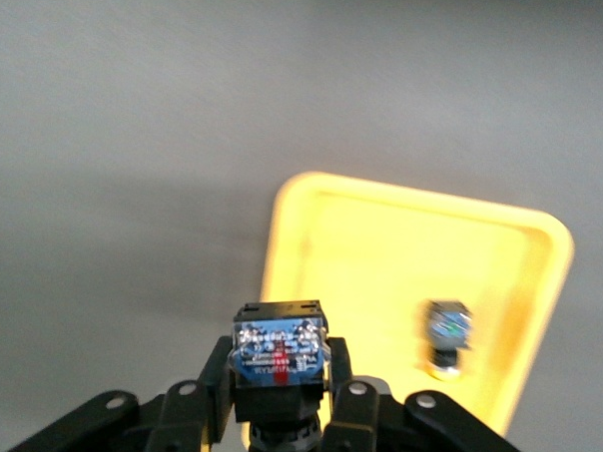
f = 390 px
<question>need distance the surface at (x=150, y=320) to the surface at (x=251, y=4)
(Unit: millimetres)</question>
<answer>335 millimeters</answer>
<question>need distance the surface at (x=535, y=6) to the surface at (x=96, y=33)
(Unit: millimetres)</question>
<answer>383 millimeters</answer>
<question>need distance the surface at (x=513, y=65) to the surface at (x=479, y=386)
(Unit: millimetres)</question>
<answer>322 millimeters</answer>
